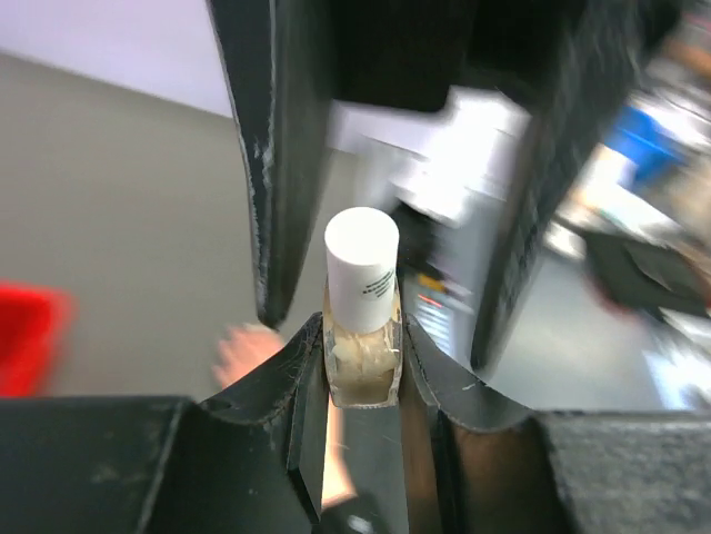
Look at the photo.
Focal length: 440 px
What distance is the white cap from the camera at in centimeters? Just the number. -> 9.1
What distance is the polish bottle from the camera at in centimeters? Just the number. -> 9.8
Grasp planning: width of the white cap in centimeters? Just the number. -> 1.4
